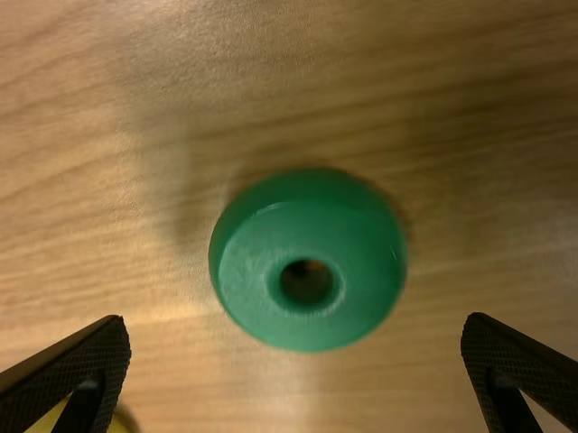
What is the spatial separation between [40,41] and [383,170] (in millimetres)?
100

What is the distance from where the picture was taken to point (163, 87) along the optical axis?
0.096 meters

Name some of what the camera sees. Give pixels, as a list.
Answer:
- dark green ring (307, 225)
- yellow ring (47, 419)

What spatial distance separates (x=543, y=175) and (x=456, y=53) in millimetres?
44

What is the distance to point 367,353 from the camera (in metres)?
0.133

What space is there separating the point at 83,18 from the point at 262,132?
54mm

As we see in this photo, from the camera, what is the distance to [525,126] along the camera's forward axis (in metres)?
0.096

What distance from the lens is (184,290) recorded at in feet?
0.411

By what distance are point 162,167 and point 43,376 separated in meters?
0.062

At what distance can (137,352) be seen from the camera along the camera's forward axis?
0.140 metres

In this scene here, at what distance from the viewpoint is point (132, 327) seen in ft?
0.441

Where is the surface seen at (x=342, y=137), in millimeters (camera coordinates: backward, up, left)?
(-100, 22, -14)

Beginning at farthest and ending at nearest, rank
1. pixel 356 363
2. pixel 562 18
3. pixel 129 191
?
pixel 356 363
pixel 129 191
pixel 562 18

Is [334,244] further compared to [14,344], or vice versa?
[14,344]

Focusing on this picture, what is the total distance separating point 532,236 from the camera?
0.109 metres

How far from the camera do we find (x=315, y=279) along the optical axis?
105mm

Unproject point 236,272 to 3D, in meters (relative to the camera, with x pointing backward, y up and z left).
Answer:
(-0.098, -0.016, 0.015)
